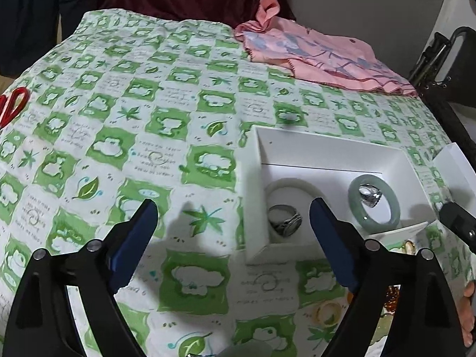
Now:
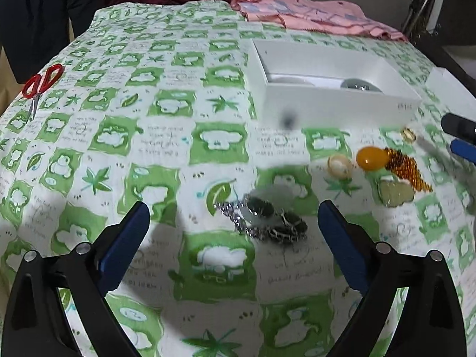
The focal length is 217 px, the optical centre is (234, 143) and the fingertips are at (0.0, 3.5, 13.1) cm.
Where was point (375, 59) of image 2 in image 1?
[393, 153]
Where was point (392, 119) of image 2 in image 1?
[397, 238]
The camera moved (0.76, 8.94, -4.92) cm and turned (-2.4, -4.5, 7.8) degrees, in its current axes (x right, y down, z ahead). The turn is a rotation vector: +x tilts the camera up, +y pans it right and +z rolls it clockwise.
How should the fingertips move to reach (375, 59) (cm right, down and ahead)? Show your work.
In image 1: (393, 153)
Lens distortion: too large to triangulate
Estimated depth ≈ 22.9 cm
Right of the camera ≈ 19.0 cm
Down from the camera ≈ -11.3 cm
Offset = (right, down, depth) − fingertips = (19.0, -11.3, 22.9) − (0.0, 3.5, 13.1) = (19.0, -14.8, 9.8) cm
Between the fingers? no
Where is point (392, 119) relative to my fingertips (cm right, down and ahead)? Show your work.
In image 1: (397, 238)
Lens distortion: too large to triangulate
Estimated depth ≈ 18.6 cm
Right of the camera ≈ 16.9 cm
Down from the camera ≈ -2.6 cm
Offset = (right, down, depth) − fingertips = (16.9, -2.6, 18.6) − (0.0, 3.5, 13.1) = (16.9, -6.1, 5.5) cm
Between the fingers? no
